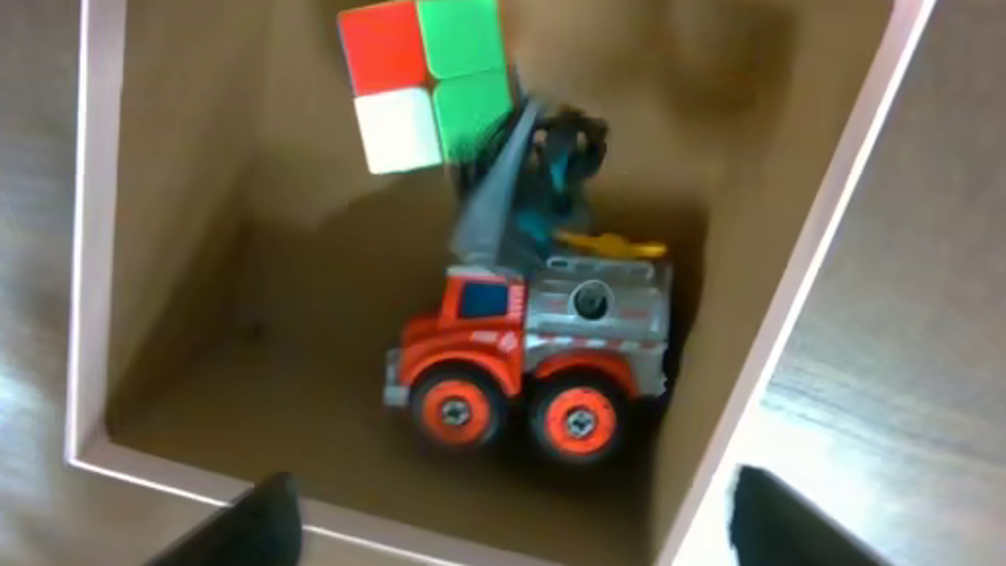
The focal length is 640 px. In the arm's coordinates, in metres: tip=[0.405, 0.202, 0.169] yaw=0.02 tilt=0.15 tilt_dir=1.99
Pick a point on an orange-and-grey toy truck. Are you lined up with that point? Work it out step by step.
Orange-and-grey toy truck: at (541, 341)
Spot straight below the gripper: (524, 263)
Error right in the picture ~ 0.006 m
Error up in the picture ~ -0.025 m
Picture right, in the arm's axes = (cos(yaw), sin(yaw)) = (cos(0.02), sin(0.02)) = (1.000, 0.020)
Picture up, in the arm's axes = (-sin(yaw), cos(yaw)) = (-0.020, 1.000)
Move = error right * picture right + error up * picture up = 0.006 * (1.000, 0.020) + (-0.025) * (-0.020, 1.000) = (0.007, -0.025) m
Goal = tip + move = (0.405, 0.202) + (0.007, -0.025) = (0.412, 0.177) m
Length of the move = sqrt(0.007**2 + (-0.025)**2) = 0.026 m
Lined up (within 0.02 m)? 0.026 >= 0.02, so no
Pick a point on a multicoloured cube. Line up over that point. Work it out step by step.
Multicoloured cube: at (423, 42)
Spot straight below the gripper: (524, 263)
Error right in the picture ~ -0.032 m
Error up in the picture ~ 0.074 m
Picture right, in the arm's axes = (cos(yaw), sin(yaw)) = (cos(0.02), sin(0.02)) = (1.000, 0.020)
Picture up, in the arm's axes = (-sin(yaw), cos(yaw)) = (-0.020, 1.000)
Move = error right * picture right + error up * picture up = -0.032 * (1.000, 0.020) + 0.074 * (-0.020, 1.000) = (-0.033, 0.073) m
Goal = tip + move = (0.405, 0.202) + (-0.033, 0.073) = (0.372, 0.275) m
Length of the move = sqrt((-0.033)**2 + 0.073**2) = 0.080 m
Lined up already (within 0.02 m)? 0.080 >= 0.02, so no
